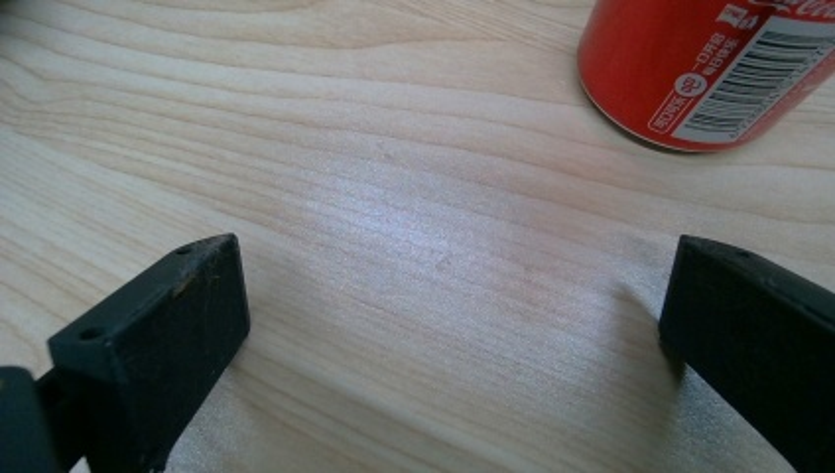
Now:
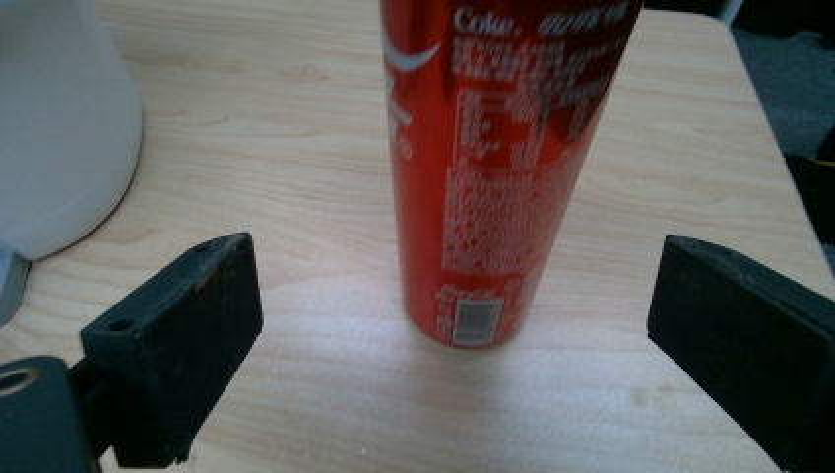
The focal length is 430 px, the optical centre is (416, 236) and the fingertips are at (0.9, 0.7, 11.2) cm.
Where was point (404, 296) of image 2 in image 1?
[581, 76]
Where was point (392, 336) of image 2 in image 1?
[560, 125]
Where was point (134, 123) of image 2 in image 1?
out of view
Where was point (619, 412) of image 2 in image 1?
out of view
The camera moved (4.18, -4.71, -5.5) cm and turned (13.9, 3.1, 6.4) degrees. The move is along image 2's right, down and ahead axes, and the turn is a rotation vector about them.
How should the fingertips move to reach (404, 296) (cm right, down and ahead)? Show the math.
Match in image 1: (581, 76)
Lens distortion: small
With the camera's turn undone = (581, 76) rotated by (-13.9, -3.1, -6.4) degrees = (534, 174)
Shift in x = 534 − 404 = 130 px
Pixels from centre = 534 − 416 = 118 px
Depth = (focal length × move right − pixels from centre × move ahead) ÷ shift = (430 × 4.18 − 118 × (-5.5)) ÷ 130 = (1797.4 − (-649)) ÷ 130 = 2446.4 ÷ 130 = 18.8 cm
Right of the camera = (x − centre x) × depth ÷ focal length = (404 − 416) × 18.8 ÷ 430 = -0.5 cm
Down from the camera = (y − centre y) × depth ÷ focal length = (296 − 236) × 18.8 ÷ 430 = 2.6 cm
From the fingertips = (right, down, depth) − fingertips = (-0.5, 2.6, 18.8) − (0.9, 0.7, 11.2) = (-1.4, 1.9, 7.6) cm
Is that point where the fingertips would close? no
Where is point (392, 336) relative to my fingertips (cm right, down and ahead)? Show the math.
Match in image 1: (560, 125)
Lens distortion: small
With the camera's turn undone = (560, 125) rotated by (-13.9, -3.1, -6.4) degrees = (523, 219)
Shift in x = 523 − 392 = 131 px
Pixels from centre = 523 − 416 = 107 px
Depth = (focal length × move right − pixels from centre × move ahead) ÷ shift = (430 × 4.18 − 107 × (-5.5)) ÷ 131 = (1797.4 − (-588.5)) ÷ 131 = 2385.9 ÷ 131 = 18.2 cm
Right of the camera = (x − centre x) × depth ÷ focal length = (392 − 416) × 18.2 ÷ 430 = -1.0 cm
Down from the camera = (y − centre y) × depth ÷ focal length = (336 − 236) × 18.2 ÷ 430 = 4.2 cm
From the fingertips = (right, down, depth) − fingertips = (-1.0, 4.2, 18.2) − (0.9, 0.7, 11.2) = (-1.9, 3.5, 7.0) cm
Is that point where the fingertips would close? no
